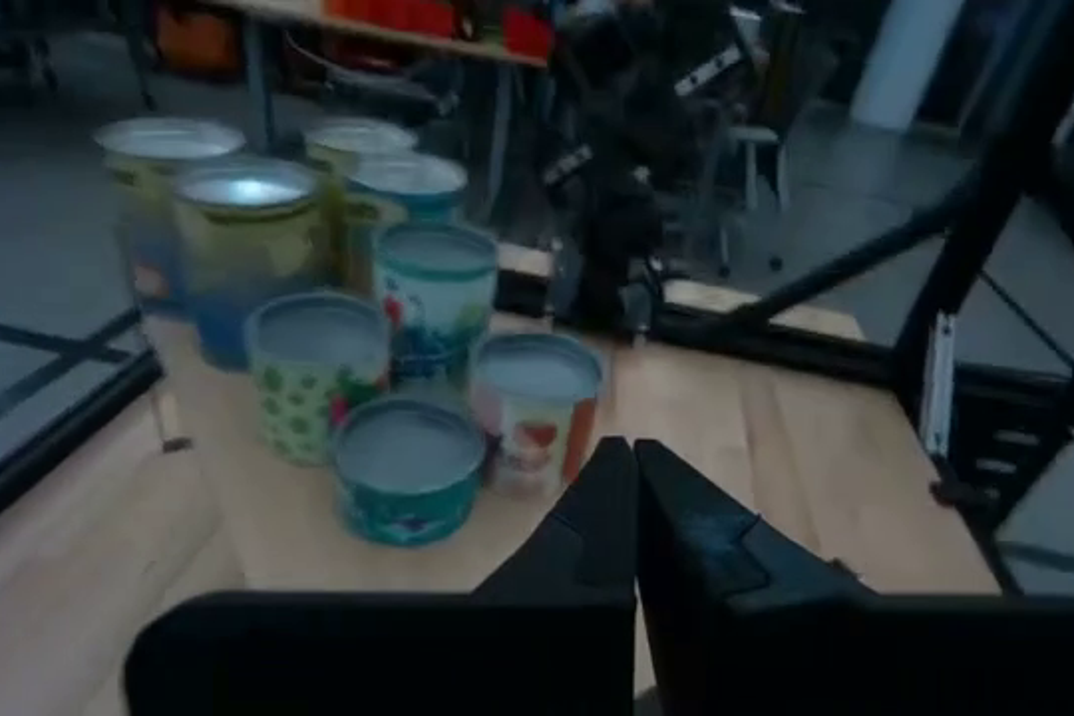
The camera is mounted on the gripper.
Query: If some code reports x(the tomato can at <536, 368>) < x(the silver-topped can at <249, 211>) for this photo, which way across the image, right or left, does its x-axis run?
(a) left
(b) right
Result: a
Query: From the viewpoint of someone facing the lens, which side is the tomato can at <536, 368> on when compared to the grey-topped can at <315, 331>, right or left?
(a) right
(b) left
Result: b
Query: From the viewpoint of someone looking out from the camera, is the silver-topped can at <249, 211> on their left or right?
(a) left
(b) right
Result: a
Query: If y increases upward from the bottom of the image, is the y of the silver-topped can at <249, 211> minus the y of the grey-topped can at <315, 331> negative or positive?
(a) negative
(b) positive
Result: b
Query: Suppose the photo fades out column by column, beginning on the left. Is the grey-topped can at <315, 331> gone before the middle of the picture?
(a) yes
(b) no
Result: a
